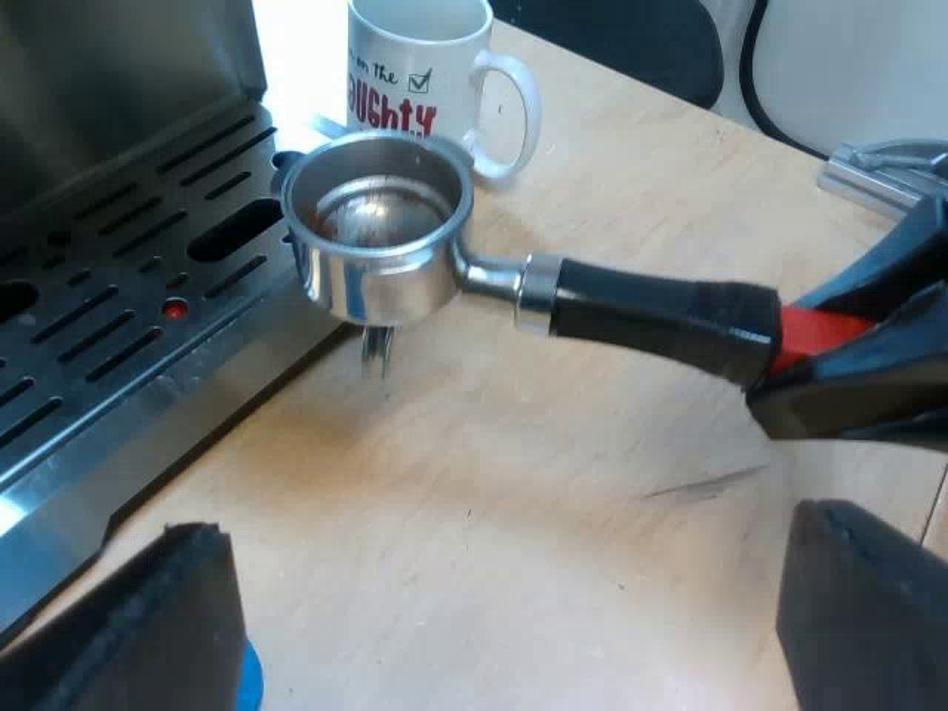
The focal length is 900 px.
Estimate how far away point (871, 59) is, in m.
1.293
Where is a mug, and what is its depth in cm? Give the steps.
Position in the image: (419, 55)
Edges: (348, 90), (536, 90)
Span in the image = 536 - 348 = 188 px
Real span ≈ 10.9 cm
Depth = focal length × real span / span in the image = 900 × 10.9 / 188 = 52.2 cm
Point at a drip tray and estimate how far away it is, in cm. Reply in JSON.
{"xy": [156, 307], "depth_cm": 37.7}
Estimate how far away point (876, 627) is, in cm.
9.5
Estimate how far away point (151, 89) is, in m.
0.437
